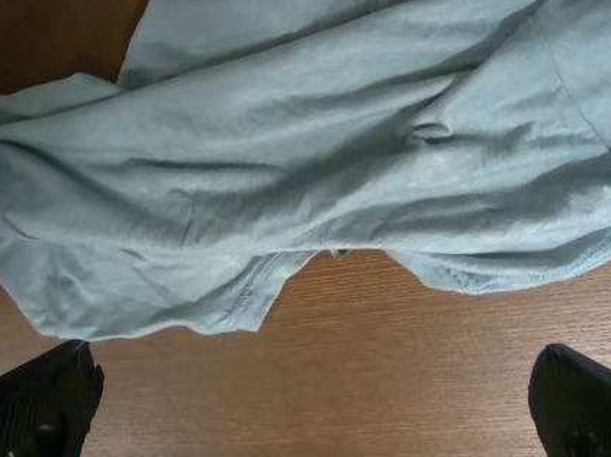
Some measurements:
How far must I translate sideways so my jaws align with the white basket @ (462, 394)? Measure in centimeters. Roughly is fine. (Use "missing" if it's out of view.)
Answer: missing
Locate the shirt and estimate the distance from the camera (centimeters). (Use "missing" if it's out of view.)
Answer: (360, 138), 30 cm
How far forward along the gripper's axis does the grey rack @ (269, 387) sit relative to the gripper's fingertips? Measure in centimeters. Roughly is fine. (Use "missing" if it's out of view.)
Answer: missing
